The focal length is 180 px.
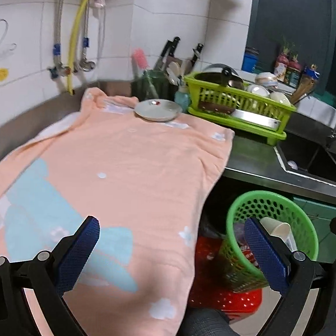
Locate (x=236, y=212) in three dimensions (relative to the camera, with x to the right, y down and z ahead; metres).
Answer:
(0.177, 0.115, 0.432)

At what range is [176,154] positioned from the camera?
1.549ft

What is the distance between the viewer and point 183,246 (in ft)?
0.92

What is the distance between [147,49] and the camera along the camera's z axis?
2.478 ft

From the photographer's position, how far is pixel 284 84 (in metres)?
0.72

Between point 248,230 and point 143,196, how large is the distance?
0.27m

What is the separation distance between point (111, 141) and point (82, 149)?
0.09m

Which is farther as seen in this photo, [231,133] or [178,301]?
[231,133]

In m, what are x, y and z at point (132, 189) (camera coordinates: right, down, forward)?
(-0.073, 0.044, 0.365)

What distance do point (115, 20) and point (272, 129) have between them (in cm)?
76.3

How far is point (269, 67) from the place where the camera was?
0.74m

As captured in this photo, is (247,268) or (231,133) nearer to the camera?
(247,268)

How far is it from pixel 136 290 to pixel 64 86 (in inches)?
26.07

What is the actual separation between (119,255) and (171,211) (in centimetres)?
12.7

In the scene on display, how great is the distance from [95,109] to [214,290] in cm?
80.1

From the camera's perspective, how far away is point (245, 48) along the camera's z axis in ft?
2.19

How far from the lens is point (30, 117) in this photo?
411 mm

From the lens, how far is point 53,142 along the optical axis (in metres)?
0.47

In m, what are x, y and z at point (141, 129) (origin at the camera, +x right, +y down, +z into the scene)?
(-0.085, -0.123, 0.570)

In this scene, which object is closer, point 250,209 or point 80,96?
point 250,209

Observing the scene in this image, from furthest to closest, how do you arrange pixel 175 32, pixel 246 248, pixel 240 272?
pixel 175 32, pixel 246 248, pixel 240 272

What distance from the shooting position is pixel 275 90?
573mm

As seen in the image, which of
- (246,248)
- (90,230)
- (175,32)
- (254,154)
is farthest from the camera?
(175,32)
